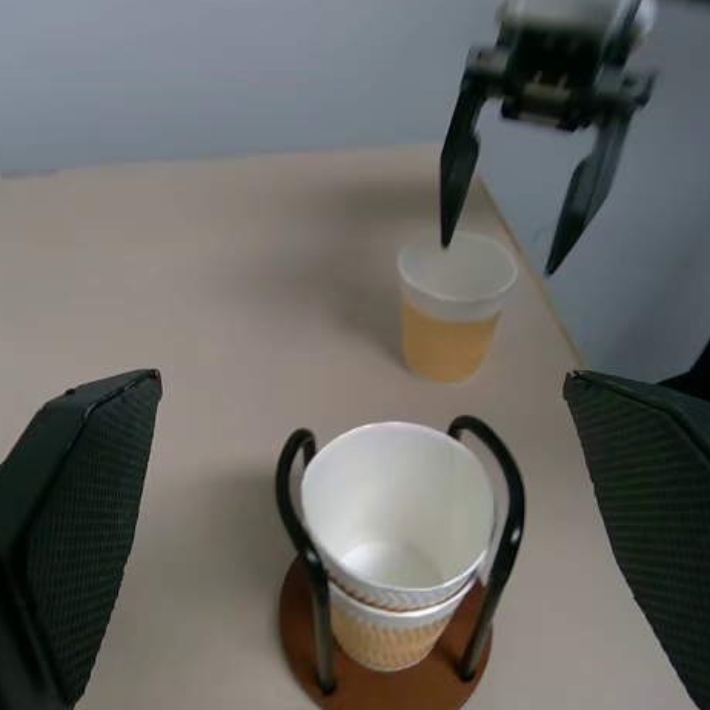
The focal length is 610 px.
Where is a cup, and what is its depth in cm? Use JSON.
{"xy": [458, 303], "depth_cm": 35.7}
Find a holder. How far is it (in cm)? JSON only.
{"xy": [444, 678], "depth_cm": 27.5}
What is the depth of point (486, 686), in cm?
28.0
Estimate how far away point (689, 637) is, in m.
0.071
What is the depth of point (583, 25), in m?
0.244
